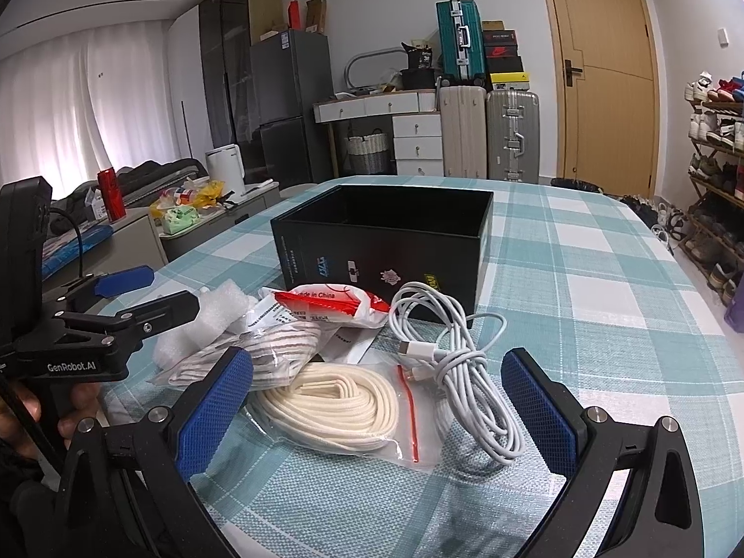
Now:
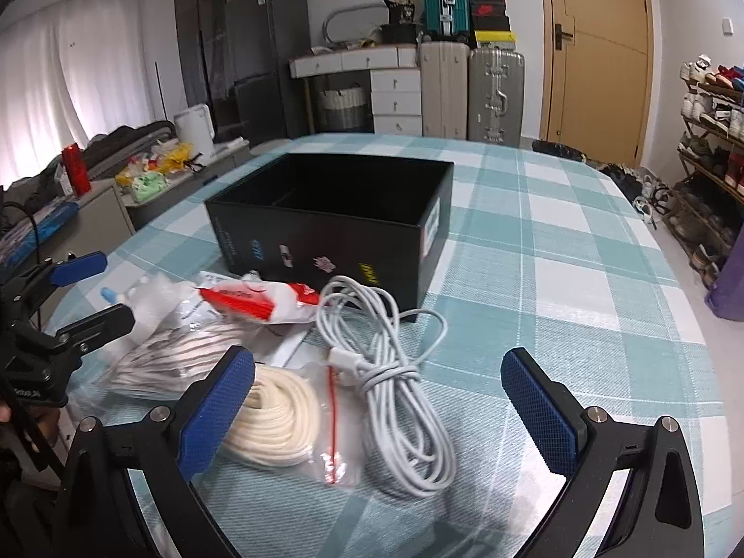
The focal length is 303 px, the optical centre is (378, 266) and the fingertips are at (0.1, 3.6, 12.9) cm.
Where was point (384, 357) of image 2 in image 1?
[457, 345]
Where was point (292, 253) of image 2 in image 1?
[358, 268]
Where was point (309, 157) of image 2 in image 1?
[360, 188]
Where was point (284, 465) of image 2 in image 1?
[366, 449]
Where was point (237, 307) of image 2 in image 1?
[322, 304]
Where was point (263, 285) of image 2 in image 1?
[345, 287]
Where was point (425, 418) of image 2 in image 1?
[495, 397]
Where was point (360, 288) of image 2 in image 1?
[431, 290]
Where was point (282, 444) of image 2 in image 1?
[365, 429]
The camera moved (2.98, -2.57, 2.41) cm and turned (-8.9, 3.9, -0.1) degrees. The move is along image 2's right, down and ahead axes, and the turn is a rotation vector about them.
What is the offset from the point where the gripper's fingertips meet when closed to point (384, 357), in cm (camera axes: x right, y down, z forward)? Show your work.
Match in image 1: (457, 345)
Lens distortion: small
Corrected for the turn = (457, 345) rotated by (8.9, -3.9, 0.1) degrees = (433, 296)
Disparity in y = 296 - 357 = -61 px
Pixels from centre = 296 - 266 = 30 px
Depth = (focal length × move down - pixels from centre × move ahead) / disparity = (303 × (-2.57) - 30 × 2.41) / (-61) = (-778.71 - 72.3) / (-61) = -851.01 / (-61) = 14.0 cm
Right of the camera ≈ 0.3 cm
Down from the camera ≈ 4.4 cm
Offset = (right, down, depth) - fingertips = (0.3, 4.4, 14.0) - (0.1, 3.6, 12.9) = (0.2, 0.8, 1.1) cm
Between the fingers? maybe
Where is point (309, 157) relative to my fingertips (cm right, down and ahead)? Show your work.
Match in image 1: (360, 188)
Lens distortion: too large to triangulate
Depth by eye ≈ 28.5 cm
Right of the camera ≈ -6.9 cm
Down from the camera ≈ -10.9 cm
Offset = (right, down, depth) - fingertips = (-6.9, -10.9, 28.5) - (0.1, 3.6, 12.9) = (-7.0, -14.5, 15.6) cm
Between the fingers? no
